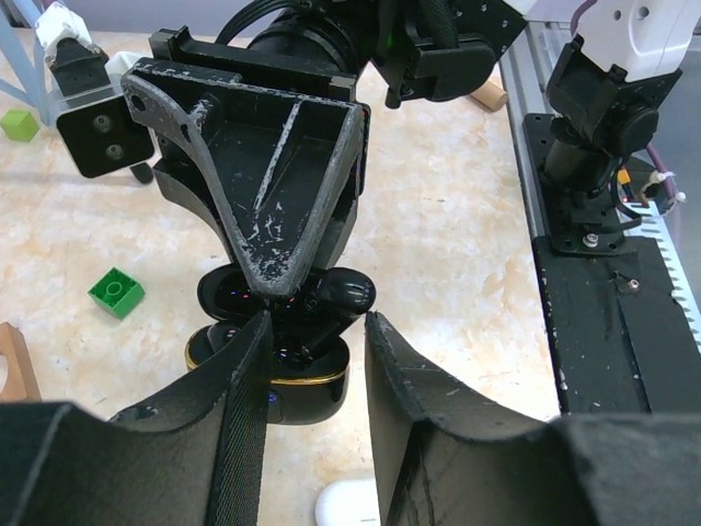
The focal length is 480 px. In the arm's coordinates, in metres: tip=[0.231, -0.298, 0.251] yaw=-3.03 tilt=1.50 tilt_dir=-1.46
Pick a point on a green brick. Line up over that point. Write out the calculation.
Green brick: pixel (115, 293)
Going straight down, the gripper lands at: (318, 325)
Gap right in the picture ≈ -0.193 m
Gap up in the picture ≈ 0.152 m
Picture right, in the arm's axes = (cos(yaw), sin(yaw)) = (cos(-3.03), sin(-3.03)) = (-0.994, -0.111)
Picture up, in the arm's axes = (-sin(yaw), cos(yaw)) = (0.111, -0.994)
Move = gap right · picture right + gap up · picture up = -0.193 · (-0.994, -0.111) + 0.152 · (0.111, -0.994) = (0.209, -0.130) m
Goal = tip + move = (0.231, -0.298) + (0.209, -0.130) = (0.440, -0.428) m
Distance to move = √(0.209² + (-0.130)²) = 0.246 m
Lined up before moving (within 0.02 m)? 0.246 ≥ 0.02, so no
